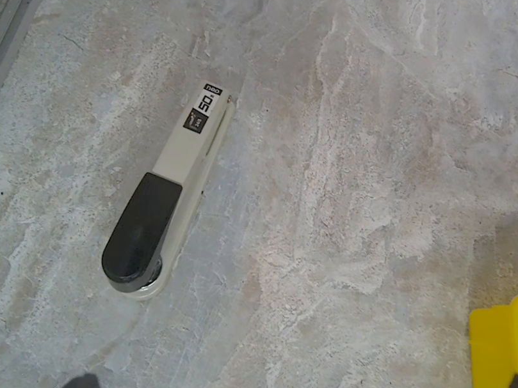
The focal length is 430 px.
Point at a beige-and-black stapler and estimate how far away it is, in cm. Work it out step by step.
Location: (169, 176)
Opposite edges: (124, 292), (207, 83)
Span in the image = √((207 - 124)² + (292 - 83)²) = 225 px
Actual span ≈ 13.9 cm
Distance from the camera = focal length × actual span / span in the image = 430 × 13.9 / 225 = 26.6 cm
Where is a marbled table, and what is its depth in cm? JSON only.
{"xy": [374, 143], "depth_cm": 35.0}
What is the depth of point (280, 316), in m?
0.30
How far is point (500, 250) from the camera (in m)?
0.34
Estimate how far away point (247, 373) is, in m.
0.29
